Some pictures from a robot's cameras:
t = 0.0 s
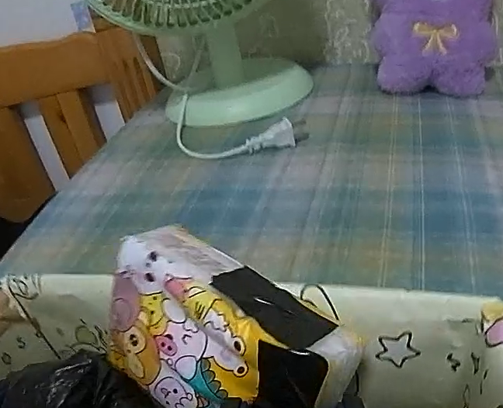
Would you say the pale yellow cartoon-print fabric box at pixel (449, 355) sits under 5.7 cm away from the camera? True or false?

False

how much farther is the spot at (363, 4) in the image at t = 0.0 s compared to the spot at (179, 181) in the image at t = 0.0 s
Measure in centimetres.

13.3

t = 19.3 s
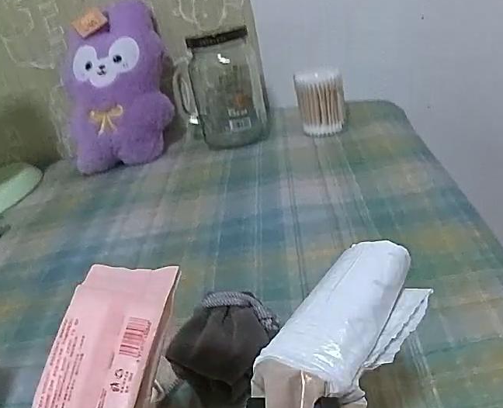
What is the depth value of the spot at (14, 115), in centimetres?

67.6

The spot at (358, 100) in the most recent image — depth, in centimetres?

66.0

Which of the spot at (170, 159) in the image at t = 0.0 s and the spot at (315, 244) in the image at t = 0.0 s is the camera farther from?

spot at (170, 159) in the image at t = 0.0 s

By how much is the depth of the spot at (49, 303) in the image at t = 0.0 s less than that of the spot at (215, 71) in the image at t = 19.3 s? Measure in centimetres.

36.5

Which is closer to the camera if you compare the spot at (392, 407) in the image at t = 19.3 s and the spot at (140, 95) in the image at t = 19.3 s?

spot at (392, 407) in the image at t = 19.3 s

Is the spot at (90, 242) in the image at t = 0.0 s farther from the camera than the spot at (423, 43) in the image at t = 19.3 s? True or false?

False

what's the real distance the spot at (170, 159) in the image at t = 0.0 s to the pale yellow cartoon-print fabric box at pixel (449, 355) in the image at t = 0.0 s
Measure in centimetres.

36.4

